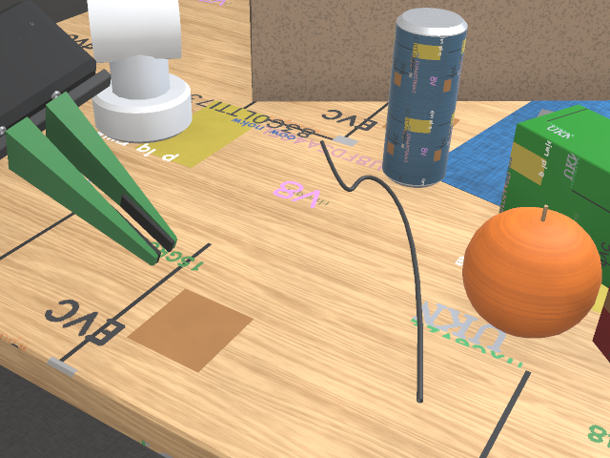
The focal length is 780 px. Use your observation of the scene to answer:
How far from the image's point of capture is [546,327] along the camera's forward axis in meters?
0.46

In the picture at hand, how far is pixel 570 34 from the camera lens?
2.457ft

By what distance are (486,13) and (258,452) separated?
49.3 centimetres

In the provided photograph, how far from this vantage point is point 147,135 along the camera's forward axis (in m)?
0.68

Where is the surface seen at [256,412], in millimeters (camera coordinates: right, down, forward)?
(-27, 102, 432)

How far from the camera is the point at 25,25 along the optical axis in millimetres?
407

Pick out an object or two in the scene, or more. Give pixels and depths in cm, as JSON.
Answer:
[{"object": "can", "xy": [422, 95], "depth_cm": 58.8}]

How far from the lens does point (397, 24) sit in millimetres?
578

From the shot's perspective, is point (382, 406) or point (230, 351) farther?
point (230, 351)

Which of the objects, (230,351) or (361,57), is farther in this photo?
(361,57)

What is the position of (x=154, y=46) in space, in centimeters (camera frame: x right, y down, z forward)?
(-12.5, -15.2, 65.0)

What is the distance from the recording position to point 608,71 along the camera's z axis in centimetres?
77.3

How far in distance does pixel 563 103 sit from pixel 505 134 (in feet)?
0.34

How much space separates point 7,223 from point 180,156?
0.515 ft

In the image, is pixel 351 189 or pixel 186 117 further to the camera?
pixel 186 117

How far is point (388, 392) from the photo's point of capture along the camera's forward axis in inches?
17.63

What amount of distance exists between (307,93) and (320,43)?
52 millimetres

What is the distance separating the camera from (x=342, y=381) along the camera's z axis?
0.45 m
